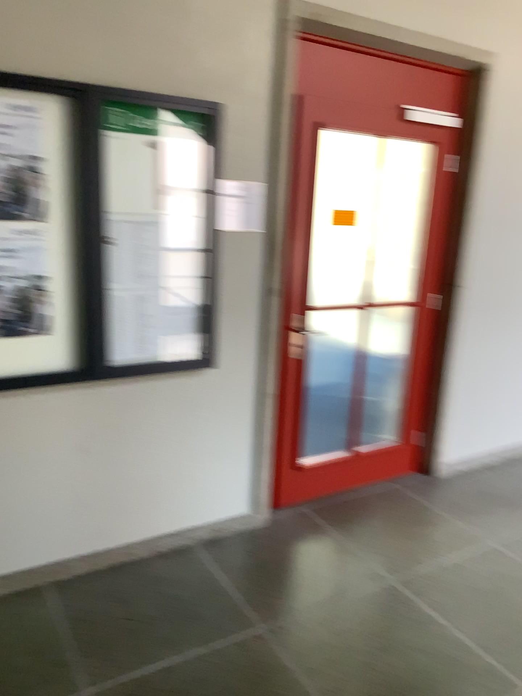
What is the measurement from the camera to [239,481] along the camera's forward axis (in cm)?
294

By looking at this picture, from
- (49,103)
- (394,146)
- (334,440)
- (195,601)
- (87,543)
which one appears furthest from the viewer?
(334,440)

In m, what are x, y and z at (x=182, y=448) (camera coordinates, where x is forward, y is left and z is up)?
(2.71, 0.36, -0.51)

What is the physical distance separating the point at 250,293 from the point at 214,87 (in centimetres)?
92

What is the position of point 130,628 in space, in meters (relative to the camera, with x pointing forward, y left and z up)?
(2.20, 0.49, -1.10)

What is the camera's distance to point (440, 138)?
10.6 ft

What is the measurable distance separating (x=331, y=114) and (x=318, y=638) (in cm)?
227

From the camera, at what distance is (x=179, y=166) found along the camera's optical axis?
2385 millimetres

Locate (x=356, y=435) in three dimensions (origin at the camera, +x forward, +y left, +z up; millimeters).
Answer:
(3615, -603, -593)

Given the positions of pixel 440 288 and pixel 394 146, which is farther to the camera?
pixel 440 288

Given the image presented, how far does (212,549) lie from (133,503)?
0.44m

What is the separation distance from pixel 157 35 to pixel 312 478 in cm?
227

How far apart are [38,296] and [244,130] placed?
3.76 feet

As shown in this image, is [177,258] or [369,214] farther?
[369,214]

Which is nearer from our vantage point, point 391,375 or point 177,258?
point 177,258

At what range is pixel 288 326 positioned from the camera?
2834 millimetres

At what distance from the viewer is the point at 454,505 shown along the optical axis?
3293 millimetres

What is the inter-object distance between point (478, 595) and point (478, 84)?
8.59 ft

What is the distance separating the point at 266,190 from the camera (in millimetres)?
2674

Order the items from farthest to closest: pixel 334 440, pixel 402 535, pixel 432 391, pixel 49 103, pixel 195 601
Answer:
pixel 432 391
pixel 334 440
pixel 402 535
pixel 195 601
pixel 49 103

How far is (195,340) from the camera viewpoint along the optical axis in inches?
104

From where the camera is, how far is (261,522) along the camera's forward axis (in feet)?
9.78

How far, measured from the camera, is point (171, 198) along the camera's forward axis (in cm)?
242
